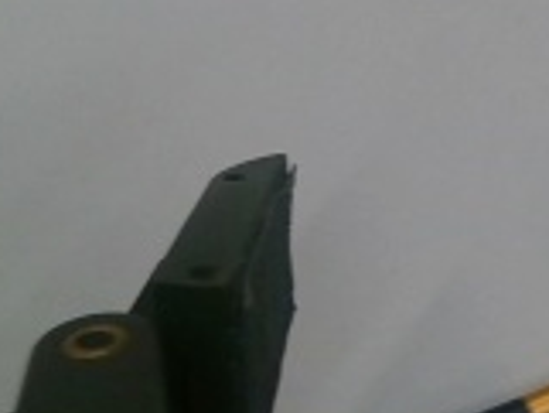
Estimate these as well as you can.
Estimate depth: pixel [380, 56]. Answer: 21.2 cm.
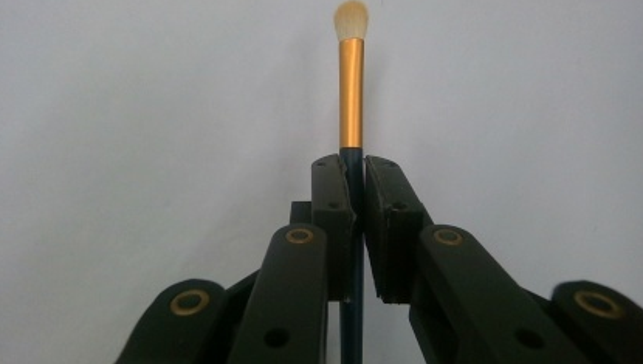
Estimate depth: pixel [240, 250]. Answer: 13.0 cm.
